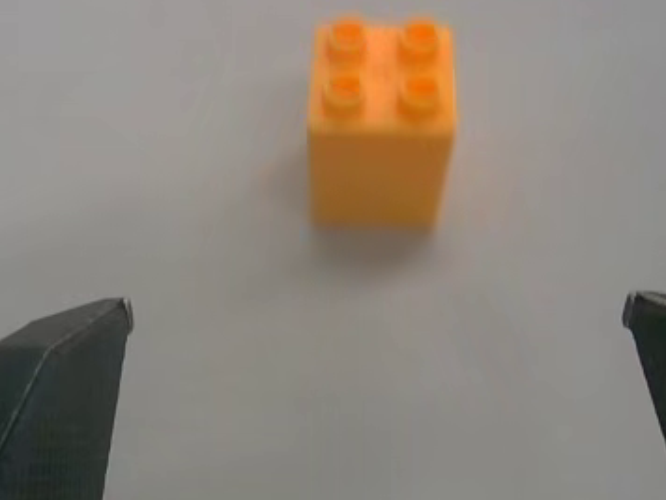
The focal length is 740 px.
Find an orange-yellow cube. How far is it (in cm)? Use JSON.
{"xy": [380, 100], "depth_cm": 15.9}
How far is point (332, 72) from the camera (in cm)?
16.4
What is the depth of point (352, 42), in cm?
16.3
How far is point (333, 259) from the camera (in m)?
0.173
